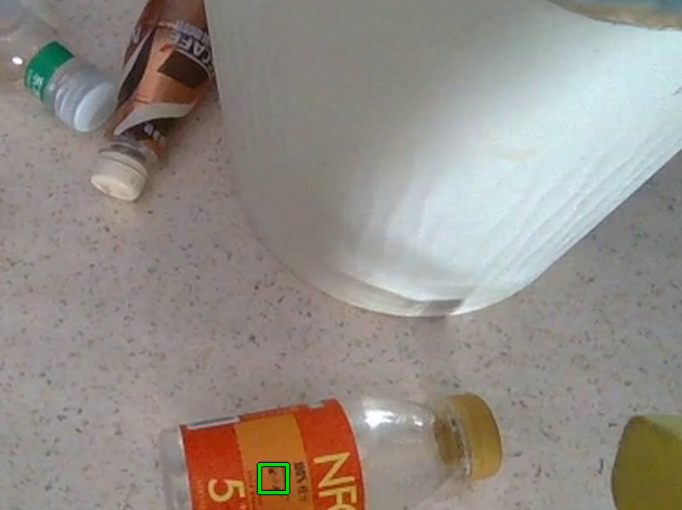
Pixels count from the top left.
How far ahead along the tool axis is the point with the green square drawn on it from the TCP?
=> Approximately 0.151m
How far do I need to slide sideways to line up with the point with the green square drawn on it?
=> Right 0.009m
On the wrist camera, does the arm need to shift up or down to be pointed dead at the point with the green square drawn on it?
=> Down
